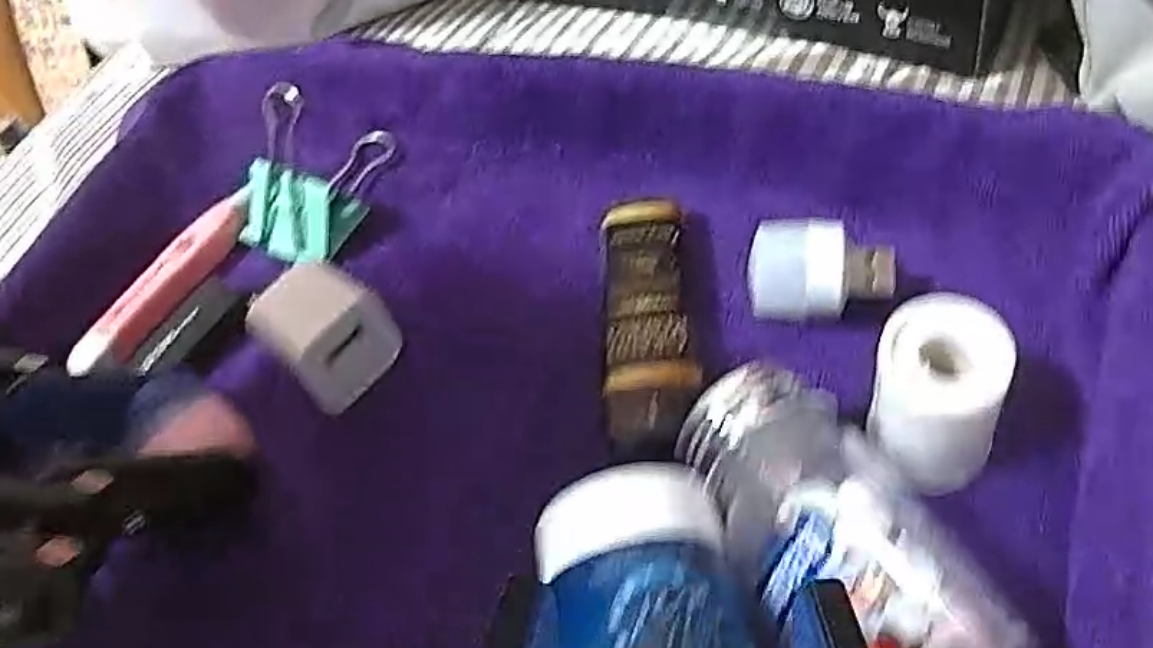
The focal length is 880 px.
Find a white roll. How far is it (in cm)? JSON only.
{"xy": [945, 352], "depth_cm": 17.8}
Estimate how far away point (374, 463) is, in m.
0.210
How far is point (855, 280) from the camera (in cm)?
21.0
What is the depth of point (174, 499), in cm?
17.3
